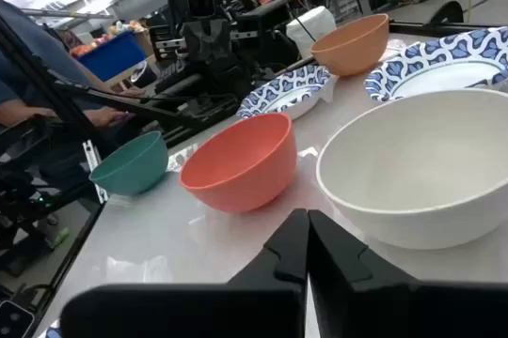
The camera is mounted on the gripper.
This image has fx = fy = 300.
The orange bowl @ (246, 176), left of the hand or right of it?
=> left
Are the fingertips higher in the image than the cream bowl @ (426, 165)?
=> no
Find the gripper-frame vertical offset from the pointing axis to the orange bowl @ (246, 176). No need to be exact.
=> down: 6 cm
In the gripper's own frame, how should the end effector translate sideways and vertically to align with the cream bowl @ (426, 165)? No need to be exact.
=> right: 12 cm, down: 3 cm
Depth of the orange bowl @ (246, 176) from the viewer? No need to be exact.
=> 30 cm
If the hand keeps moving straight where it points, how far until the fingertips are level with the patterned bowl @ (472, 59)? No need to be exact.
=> 31 cm
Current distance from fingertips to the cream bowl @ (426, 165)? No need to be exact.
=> 20 cm
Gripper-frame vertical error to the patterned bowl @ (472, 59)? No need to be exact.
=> up: 5 cm
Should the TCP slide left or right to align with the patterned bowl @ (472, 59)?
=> right
